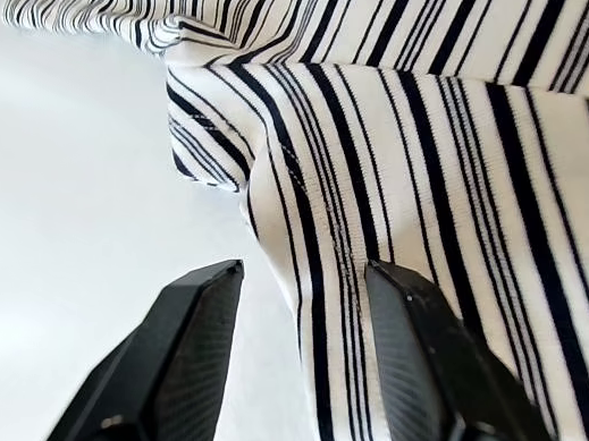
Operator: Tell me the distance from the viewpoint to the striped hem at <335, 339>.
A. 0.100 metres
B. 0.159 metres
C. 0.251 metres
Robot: A.
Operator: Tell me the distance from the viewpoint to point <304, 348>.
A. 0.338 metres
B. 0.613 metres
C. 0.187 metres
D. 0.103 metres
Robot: D.
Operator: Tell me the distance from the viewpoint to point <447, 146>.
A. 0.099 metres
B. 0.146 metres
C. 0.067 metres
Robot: A.
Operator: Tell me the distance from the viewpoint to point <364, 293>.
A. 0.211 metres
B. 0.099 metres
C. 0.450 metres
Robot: B.
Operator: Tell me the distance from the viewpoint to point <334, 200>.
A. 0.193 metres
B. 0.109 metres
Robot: B.
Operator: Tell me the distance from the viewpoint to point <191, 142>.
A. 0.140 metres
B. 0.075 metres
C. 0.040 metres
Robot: A.
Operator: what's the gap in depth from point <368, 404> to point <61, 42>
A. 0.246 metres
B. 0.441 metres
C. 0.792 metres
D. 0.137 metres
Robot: D.
